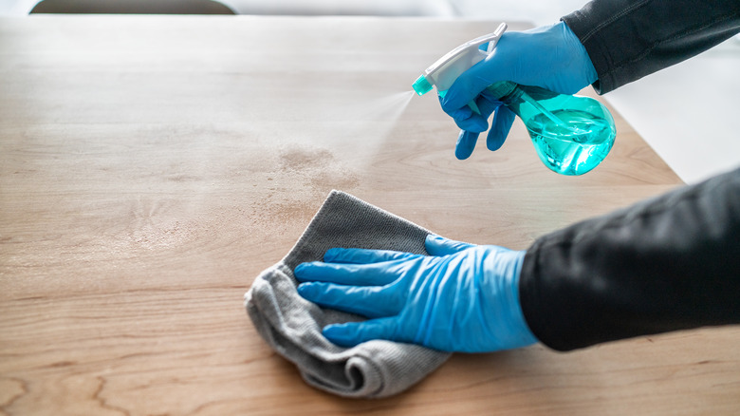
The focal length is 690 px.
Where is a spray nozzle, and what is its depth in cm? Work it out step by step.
Pixel: (456, 63)
Opposite edges: (416, 91), (506, 28)
Apparent span = sqrt((506 - 416)^2 + (91 - 28)^2) = 110 px
True span ≈ 11.1 cm
Distance = focal length * true span / apparent span = 690 * 11.1 / 110 = 69.6 cm
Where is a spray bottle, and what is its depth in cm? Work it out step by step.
Pixel: (537, 108)
Opposite edges: (438, 59), (607, 152)
Apparent span = sqrt((607 - 438)^2 + (152 - 59)^2) = 193 px
True span ≈ 19.6 cm
Distance = focal length * true span / apparent span = 690 * 19.6 / 193 = 70.1 cm
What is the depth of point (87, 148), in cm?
78.8
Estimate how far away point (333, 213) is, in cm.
67.0
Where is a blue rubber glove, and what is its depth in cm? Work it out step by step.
Pixel: (422, 296)
Opposite edges: (299, 285), (519, 304)
Apparent span = sqrt((519 - 299)^2 + (304 - 285)^2) = 221 px
True span ≈ 19.4 cm
Distance = focal length * true span / apparent span = 690 * 19.4 / 221 = 60.6 cm
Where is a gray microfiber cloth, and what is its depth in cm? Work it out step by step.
Pixel: (309, 318)
Opposite edges: (330, 193), (351, 396)
Apparent span = sqrt((351 - 330)^2 + (396 - 193)^2) = 204 px
True span ≈ 17.2 cm
Distance = focal length * true span / apparent span = 690 * 17.2 / 204 = 58.2 cm
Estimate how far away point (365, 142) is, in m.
0.835
